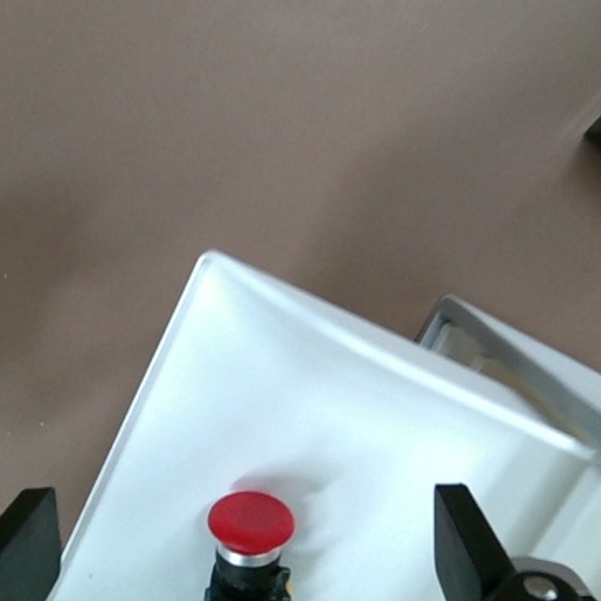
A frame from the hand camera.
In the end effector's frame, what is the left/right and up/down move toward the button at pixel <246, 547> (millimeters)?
The in-plane displacement from the gripper axis to the button at pixel <246, 547> amounts to 6 mm to the left and 72 mm down.
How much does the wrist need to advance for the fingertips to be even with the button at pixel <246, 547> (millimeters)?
The fingertips would draw even with the button at pixel <246, 547> after a forward move of 99 mm.
